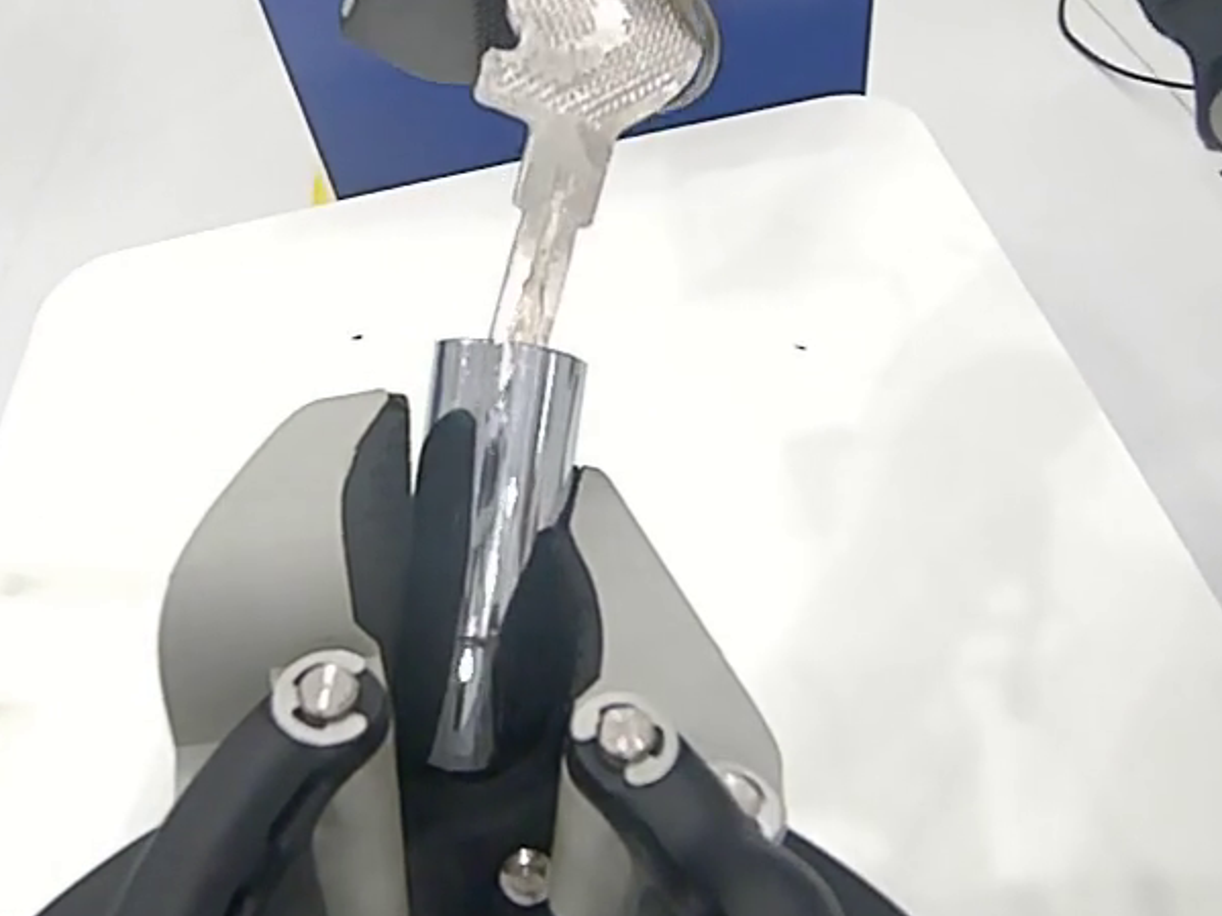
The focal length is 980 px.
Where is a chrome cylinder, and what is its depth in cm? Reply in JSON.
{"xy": [521, 390], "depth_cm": 11.2}
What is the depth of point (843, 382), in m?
0.487
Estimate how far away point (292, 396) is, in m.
0.570
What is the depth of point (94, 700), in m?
0.428
